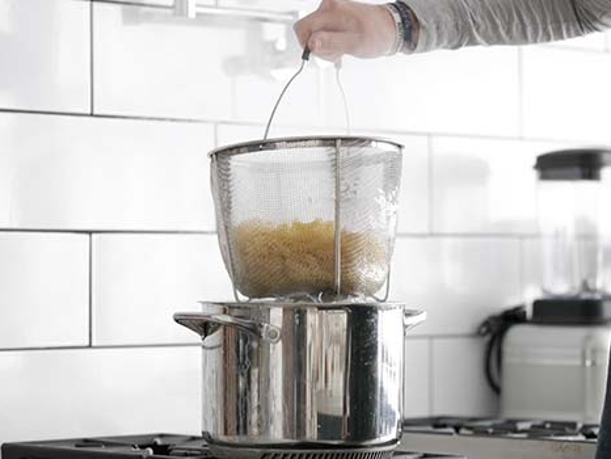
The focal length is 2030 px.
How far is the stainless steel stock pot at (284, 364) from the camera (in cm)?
213.4
